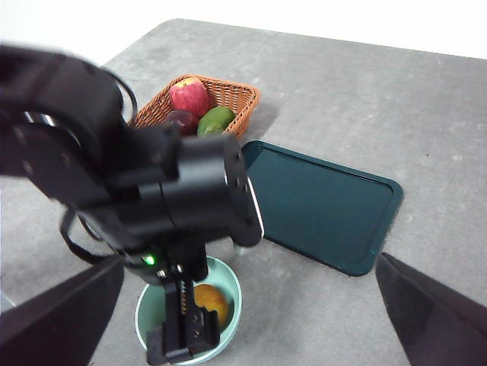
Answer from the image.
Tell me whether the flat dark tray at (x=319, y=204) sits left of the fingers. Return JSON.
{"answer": false}
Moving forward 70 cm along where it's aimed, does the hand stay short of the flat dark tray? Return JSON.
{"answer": false}
